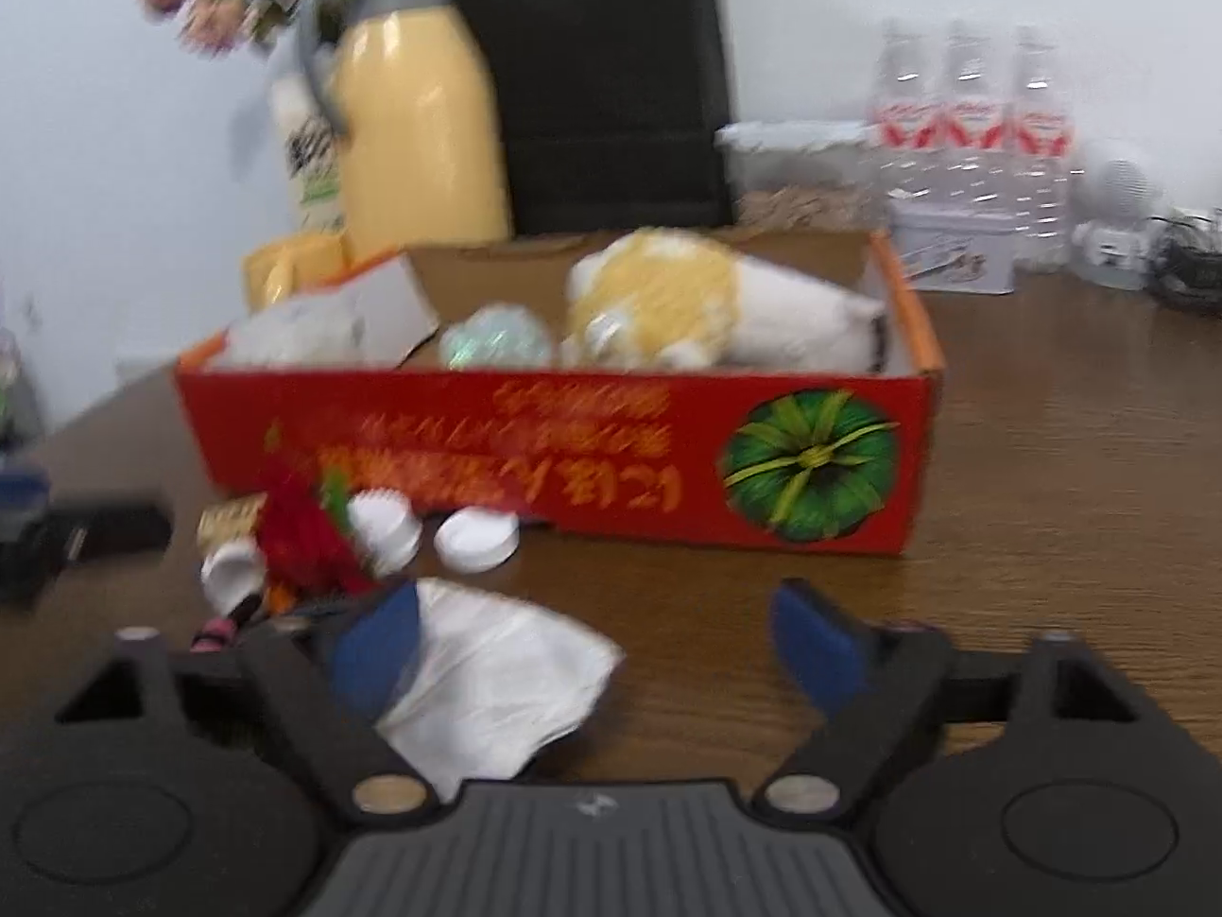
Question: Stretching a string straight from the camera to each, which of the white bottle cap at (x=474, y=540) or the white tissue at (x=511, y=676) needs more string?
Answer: the white bottle cap

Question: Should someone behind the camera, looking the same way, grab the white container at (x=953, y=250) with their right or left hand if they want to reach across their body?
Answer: left

